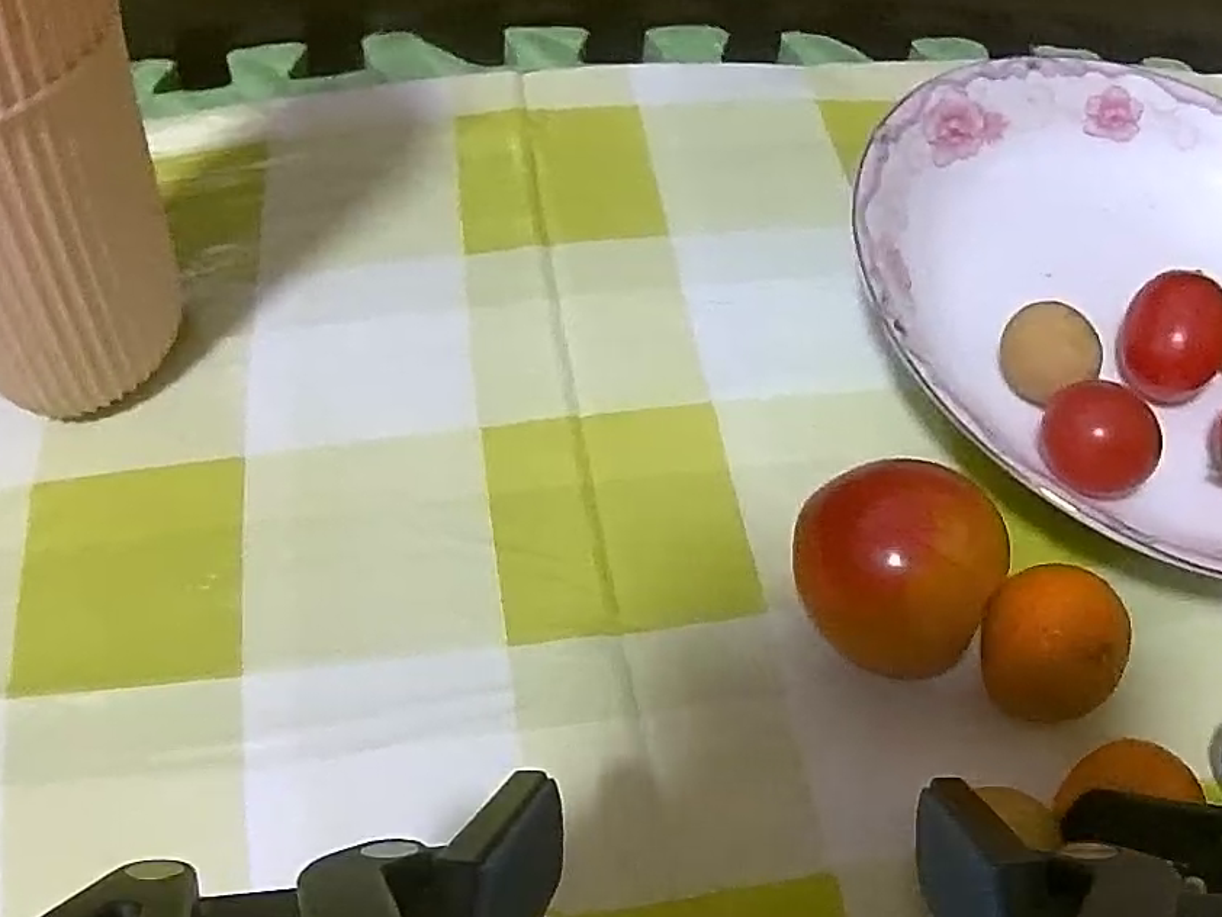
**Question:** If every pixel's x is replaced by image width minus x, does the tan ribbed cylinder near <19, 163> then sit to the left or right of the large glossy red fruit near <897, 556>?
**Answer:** right

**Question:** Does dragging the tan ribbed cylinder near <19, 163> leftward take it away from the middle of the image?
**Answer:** yes

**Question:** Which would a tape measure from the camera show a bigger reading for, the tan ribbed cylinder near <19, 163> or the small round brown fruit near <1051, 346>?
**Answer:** the small round brown fruit

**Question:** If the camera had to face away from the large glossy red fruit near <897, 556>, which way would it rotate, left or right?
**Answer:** left

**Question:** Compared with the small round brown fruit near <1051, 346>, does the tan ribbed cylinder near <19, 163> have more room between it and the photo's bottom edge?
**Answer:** yes

